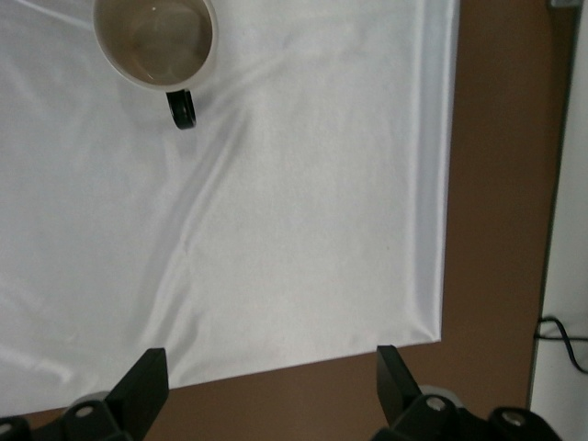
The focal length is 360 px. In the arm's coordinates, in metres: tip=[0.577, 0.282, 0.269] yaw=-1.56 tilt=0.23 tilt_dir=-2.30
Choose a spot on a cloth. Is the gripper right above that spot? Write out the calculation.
Cloth: pixel (266, 238)
Going straight down, the gripper lands at: (245, 214)
Gap right in the picture ~ 0.024 m
Gap up in the picture ~ -0.031 m
Picture right, in the arm's axes = (cos(yaw), sin(yaw)) = (cos(-1.56), sin(-1.56)) = (0.011, -1.000)
Picture up, in the arm's axes = (-sin(yaw), cos(yaw)) = (1.000, 0.011)
Move = gap right * picture right + gap up * picture up = 0.024 * (0.011, -1.000) + (-0.031) * (1.000, 0.011) = (-0.031, -0.024) m
Target = tip + move = (0.577, 0.282) + (-0.031, -0.024) = (0.546, 0.258) m
Distance to move = sqrt((-0.031)**2 + (-0.024)**2) = 0.039 m
Lined up (within 0.02 m)? 0.039 >= 0.02, so no
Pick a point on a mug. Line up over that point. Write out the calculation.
Mug: pixel (158, 41)
Going straight down, the gripper lands at: (245, 214)
Gap right in the picture ~ -0.077 m
Gap up in the picture ~ 0.182 m
Picture right, in the arm's axes = (cos(yaw), sin(yaw)) = (cos(-1.56), sin(-1.56)) = (0.011, -1.000)
Picture up, in the arm's axes = (-sin(yaw), cos(yaw)) = (1.000, 0.011)
Move = gap right * picture right + gap up * picture up = -0.077 * (0.011, -1.000) + 0.182 * (1.000, 0.011) = (0.181, 0.079) m
Target = tip + move = (0.577, 0.282) + (0.181, 0.079) = (0.758, 0.361) m
Distance to move = sqrt(0.181**2 + 0.079**2) = 0.197 m
Lined up before moving (within 0.02 m)? 0.197 >= 0.02, so no
